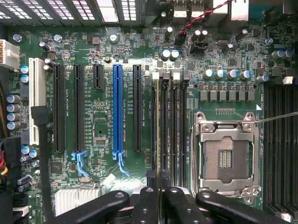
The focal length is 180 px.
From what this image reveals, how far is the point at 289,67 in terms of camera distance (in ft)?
0.666

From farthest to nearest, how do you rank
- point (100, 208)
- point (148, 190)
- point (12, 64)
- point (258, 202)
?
point (258, 202) → point (12, 64) → point (148, 190) → point (100, 208)

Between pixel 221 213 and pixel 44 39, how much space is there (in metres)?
0.219

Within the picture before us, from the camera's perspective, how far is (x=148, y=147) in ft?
0.647

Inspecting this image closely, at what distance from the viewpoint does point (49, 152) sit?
193 mm

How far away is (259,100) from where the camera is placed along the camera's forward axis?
201 millimetres

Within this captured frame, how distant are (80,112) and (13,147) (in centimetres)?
7.3

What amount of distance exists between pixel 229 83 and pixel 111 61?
13.0 cm

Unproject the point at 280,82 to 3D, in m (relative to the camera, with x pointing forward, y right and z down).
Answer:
(0.183, 0.133, -0.032)

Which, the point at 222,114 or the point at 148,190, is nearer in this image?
the point at 148,190

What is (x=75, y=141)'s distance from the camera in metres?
0.190

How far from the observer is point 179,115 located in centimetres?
19.7

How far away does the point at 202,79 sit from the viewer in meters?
0.199

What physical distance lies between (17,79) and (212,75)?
20.8 centimetres

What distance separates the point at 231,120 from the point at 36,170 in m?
0.216

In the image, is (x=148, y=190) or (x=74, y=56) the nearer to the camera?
(x=148, y=190)

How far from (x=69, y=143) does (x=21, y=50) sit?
110 millimetres

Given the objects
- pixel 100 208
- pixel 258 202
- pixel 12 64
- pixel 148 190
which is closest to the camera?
pixel 100 208

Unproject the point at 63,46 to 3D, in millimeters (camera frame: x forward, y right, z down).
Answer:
(193, -90, -72)

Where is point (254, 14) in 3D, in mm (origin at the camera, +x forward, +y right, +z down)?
(193, 114, -106)

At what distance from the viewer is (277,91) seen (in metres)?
0.198

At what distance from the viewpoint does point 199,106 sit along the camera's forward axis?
199mm
